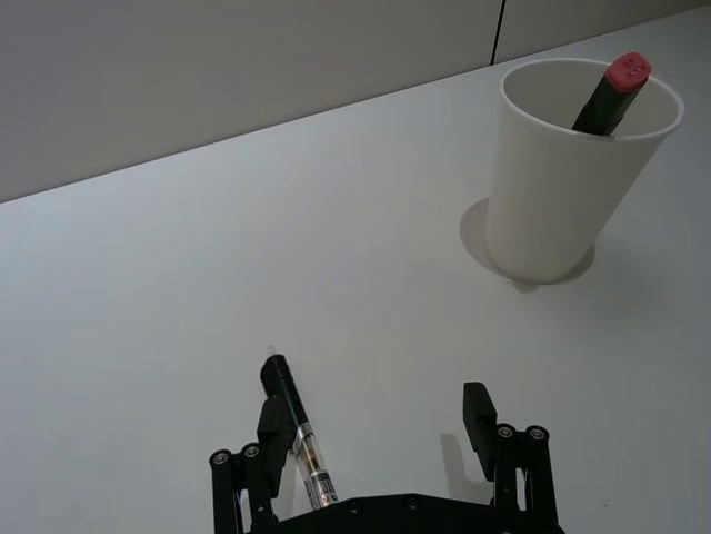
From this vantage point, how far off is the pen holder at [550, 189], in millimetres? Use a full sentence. In this image, the depth of the pen holder at [550, 189] is roughly 223 millimetres.
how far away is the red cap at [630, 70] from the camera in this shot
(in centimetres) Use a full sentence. The red cap at [630, 70] is at a depth of 16.3 centimetres.
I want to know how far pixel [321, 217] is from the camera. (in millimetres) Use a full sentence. Seen from the camera, pixel [321, 217] lies at a depth of 325 millimetres.
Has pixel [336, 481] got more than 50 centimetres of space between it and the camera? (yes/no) no
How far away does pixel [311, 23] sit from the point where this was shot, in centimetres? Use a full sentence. Pixel [311, 23] lies at roughly 37.7 centimetres from the camera.
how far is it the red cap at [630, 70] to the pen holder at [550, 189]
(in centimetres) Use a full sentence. Measured point to point, the red cap at [630, 70] and the pen holder at [550, 189] are 6.9 centimetres apart.
